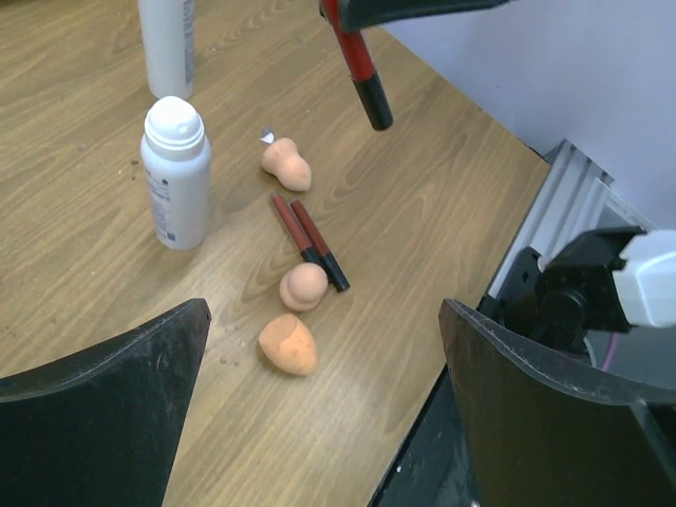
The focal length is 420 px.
**lateral delta fingertips to the bottle at pixel (x=176, y=174)
Roughly is fine.**
10 cm to the left

**The bottle at pixel (x=176, y=174) — how far ahead of the fingertips along the approach axis? Roughly is fine.**
13 cm

